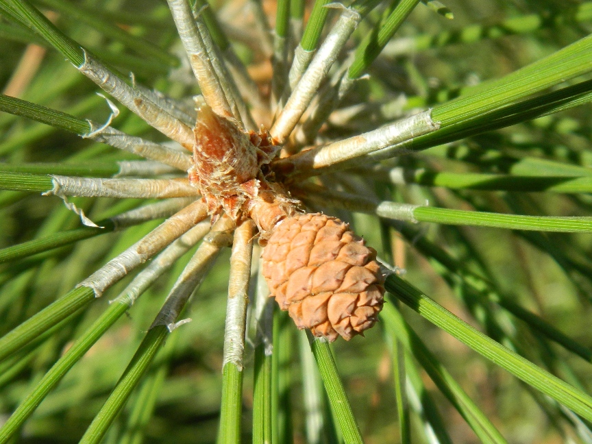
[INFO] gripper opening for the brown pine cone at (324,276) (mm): 10
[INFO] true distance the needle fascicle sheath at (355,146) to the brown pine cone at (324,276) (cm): 1.5
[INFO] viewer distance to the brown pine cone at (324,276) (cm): 7.3
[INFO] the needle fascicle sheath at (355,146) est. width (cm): 0.2
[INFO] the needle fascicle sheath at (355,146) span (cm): 1.7
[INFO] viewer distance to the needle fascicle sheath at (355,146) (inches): 3.2
